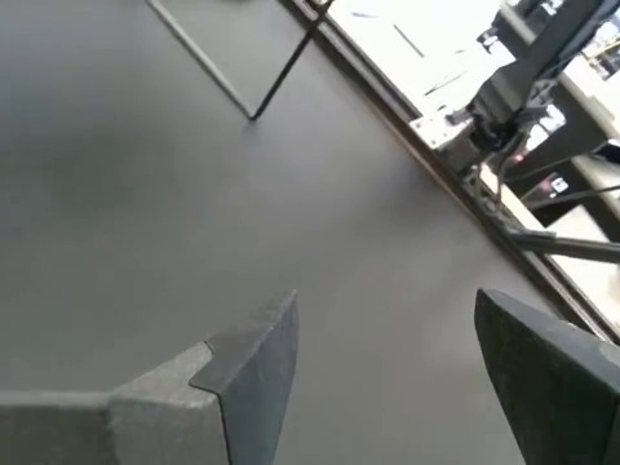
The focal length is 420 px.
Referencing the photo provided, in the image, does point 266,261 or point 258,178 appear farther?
point 258,178

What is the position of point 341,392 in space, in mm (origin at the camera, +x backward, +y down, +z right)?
(-299, 115, 23)

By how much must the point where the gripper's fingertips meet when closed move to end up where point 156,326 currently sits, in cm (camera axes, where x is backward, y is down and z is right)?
(-15.1, 3.7, -11.1)

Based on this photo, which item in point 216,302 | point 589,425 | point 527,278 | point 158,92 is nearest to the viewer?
point 589,425

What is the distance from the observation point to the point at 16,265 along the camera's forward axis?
23.9 centimetres

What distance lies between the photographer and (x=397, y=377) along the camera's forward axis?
333 millimetres

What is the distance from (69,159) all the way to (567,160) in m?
0.940

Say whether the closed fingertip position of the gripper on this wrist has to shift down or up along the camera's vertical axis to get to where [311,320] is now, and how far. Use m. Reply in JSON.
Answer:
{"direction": "down", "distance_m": 0.048}

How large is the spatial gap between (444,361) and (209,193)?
25.4 cm

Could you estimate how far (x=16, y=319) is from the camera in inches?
8.85

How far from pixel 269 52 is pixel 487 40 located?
77.5 centimetres

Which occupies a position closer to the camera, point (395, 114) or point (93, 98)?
point (93, 98)

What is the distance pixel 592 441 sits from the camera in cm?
5.8

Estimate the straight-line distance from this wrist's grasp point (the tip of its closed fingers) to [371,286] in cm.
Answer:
27.2

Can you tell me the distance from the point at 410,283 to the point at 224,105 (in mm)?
251

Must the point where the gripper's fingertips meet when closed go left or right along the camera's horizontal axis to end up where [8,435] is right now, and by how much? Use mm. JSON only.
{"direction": "left", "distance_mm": 46}

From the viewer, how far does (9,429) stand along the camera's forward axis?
0.038 metres

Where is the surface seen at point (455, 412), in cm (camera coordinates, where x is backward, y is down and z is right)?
(-34.3, 15.3, 12.4)

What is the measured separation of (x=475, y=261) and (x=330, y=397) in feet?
0.961

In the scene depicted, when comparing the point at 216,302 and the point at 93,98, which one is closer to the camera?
the point at 216,302

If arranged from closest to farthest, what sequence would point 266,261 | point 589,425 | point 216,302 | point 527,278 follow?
1. point 589,425
2. point 216,302
3. point 266,261
4. point 527,278

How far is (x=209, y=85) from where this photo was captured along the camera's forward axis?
41.7cm

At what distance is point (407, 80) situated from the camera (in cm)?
67.5

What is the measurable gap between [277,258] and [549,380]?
0.277 meters

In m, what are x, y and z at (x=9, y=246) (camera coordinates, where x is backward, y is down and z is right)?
(-0.244, 0.008, -0.165)

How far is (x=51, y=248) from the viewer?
0.254 meters

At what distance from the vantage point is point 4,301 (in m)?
0.227
